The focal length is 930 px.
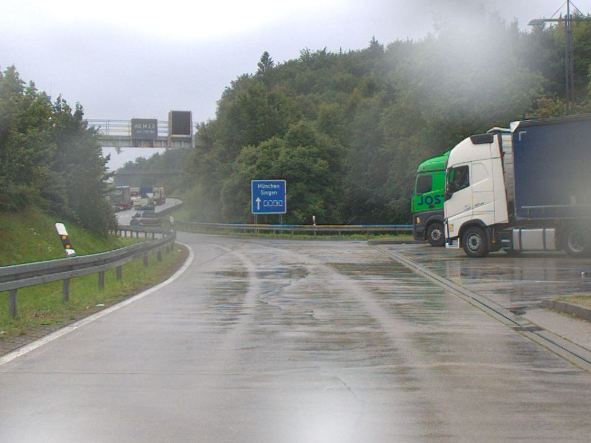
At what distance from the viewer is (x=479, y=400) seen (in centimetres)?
759

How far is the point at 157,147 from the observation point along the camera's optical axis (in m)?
63.2

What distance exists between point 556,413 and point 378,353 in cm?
314

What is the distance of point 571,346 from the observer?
10902mm

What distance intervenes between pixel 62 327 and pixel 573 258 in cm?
1852

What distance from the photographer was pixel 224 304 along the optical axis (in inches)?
607

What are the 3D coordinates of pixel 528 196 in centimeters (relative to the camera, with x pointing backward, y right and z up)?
(-2836, 713, 72)

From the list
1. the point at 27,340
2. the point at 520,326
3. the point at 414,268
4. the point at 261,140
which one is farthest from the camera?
the point at 261,140

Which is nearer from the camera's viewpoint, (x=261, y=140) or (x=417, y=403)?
(x=417, y=403)

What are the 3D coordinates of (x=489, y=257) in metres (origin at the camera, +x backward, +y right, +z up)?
(-29.69, 6.21, -1.09)

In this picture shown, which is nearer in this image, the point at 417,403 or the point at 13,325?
the point at 417,403

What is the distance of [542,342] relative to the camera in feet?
36.7

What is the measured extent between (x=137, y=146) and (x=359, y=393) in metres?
56.0

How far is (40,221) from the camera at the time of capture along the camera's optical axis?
3048cm

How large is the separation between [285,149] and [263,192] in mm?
6820

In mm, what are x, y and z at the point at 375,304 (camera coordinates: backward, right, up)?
(-15622, 1341, -1329)

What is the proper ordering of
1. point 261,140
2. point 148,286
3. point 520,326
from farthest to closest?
point 261,140
point 148,286
point 520,326

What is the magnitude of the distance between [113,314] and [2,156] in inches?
429

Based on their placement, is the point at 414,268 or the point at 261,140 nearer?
the point at 414,268

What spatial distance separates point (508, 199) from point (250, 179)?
42.9 m

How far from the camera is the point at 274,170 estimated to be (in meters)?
71.0

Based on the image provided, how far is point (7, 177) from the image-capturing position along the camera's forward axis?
91.9 feet

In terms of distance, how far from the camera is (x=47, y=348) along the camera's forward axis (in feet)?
34.2
